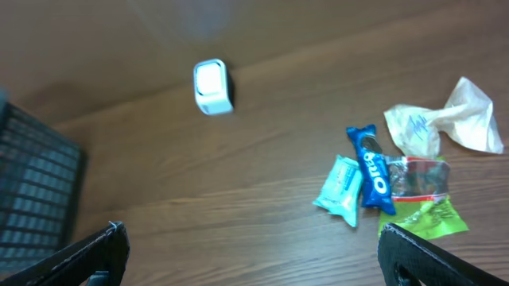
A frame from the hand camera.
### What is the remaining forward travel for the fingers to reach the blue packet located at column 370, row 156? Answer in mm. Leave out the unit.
358

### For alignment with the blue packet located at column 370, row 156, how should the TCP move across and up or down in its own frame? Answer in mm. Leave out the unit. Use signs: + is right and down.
[219, 153]

